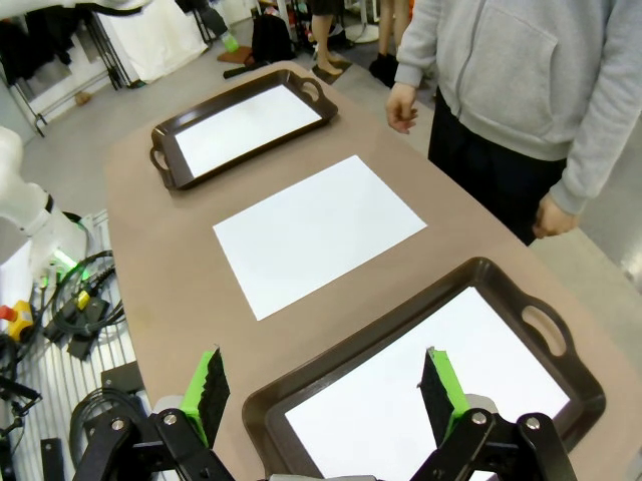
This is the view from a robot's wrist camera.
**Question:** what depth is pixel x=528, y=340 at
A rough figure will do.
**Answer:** About 16 in.

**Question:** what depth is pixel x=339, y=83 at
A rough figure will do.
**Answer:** About 97 in.

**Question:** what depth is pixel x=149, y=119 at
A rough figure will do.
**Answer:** About 103 in.

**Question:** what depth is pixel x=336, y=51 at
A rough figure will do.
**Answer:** About 110 in.

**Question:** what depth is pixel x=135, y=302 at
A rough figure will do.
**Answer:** About 22 in.

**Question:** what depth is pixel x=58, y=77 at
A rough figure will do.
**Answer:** About 114 in.

